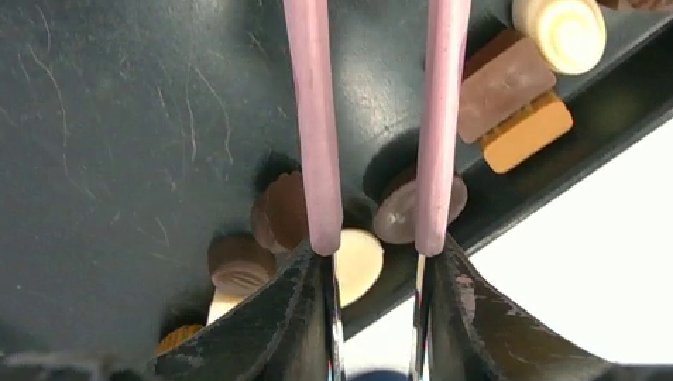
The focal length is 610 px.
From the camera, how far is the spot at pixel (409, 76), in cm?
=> The spot at pixel (409, 76) sits about 20.3 centimetres away.
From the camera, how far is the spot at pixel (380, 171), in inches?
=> Close to 8.9 inches.
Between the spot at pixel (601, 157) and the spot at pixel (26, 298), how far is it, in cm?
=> Roughly 22.0 centimetres in a straight line.
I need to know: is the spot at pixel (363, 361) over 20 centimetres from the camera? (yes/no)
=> Yes.
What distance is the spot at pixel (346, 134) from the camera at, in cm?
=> About 21.4 centimetres from the camera.
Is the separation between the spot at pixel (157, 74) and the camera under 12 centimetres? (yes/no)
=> No.
